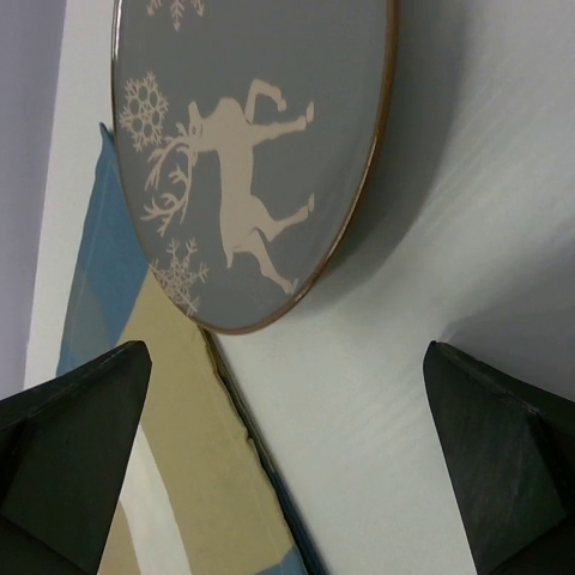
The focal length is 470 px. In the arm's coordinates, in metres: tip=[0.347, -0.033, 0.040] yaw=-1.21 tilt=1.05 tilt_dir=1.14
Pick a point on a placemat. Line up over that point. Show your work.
Placemat: at (170, 445)
Going straight down, the gripper lands at: (365, 330)
Error right in the image: about -0.171 m
Error up in the image: about -0.119 m
Image right, in the arm's axes = (cos(yaw), sin(yaw)) = (cos(-1.21), sin(-1.21)) = (0.353, -0.936)
Image up, in the arm's axes = (-sin(yaw), cos(yaw)) = (0.936, 0.353)
Move = error right * image right + error up * image up = -0.171 * (0.353, -0.936) + (-0.119) * (0.936, 0.353) = (-0.172, 0.118) m
Target = tip + move = (0.347, -0.033) + (-0.172, 0.118) = (0.175, 0.085) m
Distance to move = sqrt((-0.172)^2 + 0.118^2) = 0.209 m
Lined up before the move (within 0.02 m)? 0.209 >= 0.02, so no
